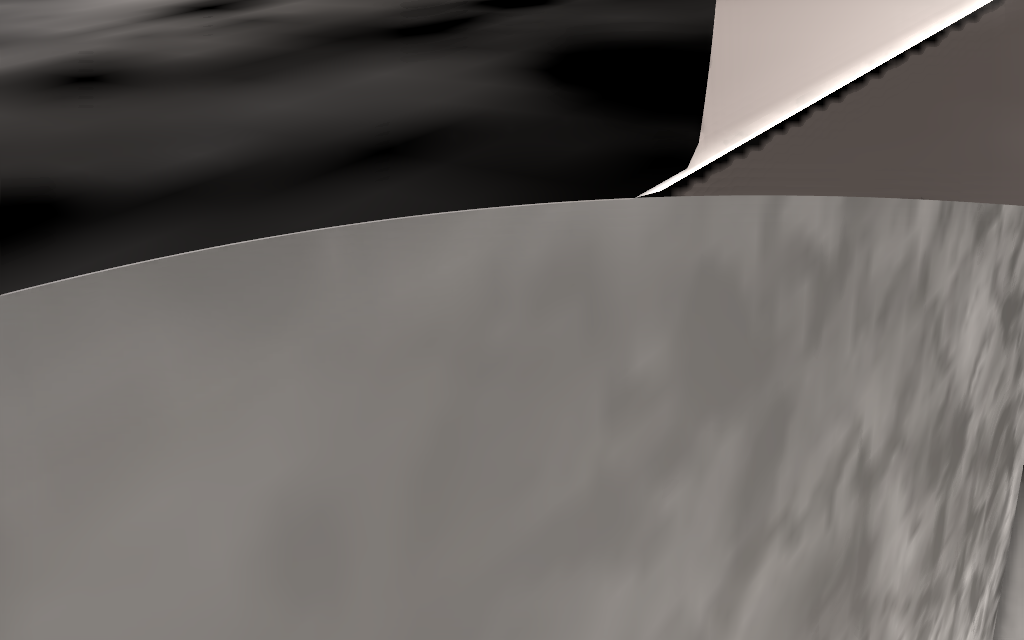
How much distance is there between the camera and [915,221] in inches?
10.11

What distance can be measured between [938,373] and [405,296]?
25.2cm

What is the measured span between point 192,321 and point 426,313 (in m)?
0.031

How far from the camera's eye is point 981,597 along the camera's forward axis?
18.98 inches

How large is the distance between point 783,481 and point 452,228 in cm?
13.5

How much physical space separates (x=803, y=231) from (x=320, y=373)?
126 millimetres

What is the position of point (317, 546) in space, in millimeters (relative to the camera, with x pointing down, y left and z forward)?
(25, 21, 107)

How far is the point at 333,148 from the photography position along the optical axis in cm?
2.5

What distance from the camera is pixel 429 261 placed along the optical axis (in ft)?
0.366

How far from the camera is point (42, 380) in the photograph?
7.8 centimetres

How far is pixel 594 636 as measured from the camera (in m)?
0.164

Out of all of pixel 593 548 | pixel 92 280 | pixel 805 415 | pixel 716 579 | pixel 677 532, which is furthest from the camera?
pixel 805 415

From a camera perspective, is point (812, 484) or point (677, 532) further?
point (812, 484)

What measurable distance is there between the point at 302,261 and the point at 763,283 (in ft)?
0.373

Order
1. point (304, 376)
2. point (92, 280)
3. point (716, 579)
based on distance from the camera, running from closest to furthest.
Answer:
1. point (92, 280)
2. point (304, 376)
3. point (716, 579)

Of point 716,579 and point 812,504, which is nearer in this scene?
point 716,579

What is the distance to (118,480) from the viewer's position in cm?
8.6

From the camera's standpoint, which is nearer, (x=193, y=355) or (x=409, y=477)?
(x=193, y=355)

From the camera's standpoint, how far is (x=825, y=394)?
0.230 m

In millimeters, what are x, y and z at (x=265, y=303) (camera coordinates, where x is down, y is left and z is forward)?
(-2, 24, 94)

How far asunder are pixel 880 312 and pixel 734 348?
0.085 metres

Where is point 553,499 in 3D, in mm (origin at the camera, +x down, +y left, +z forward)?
(26, -6, 144)

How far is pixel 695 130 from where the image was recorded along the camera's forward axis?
2.4cm
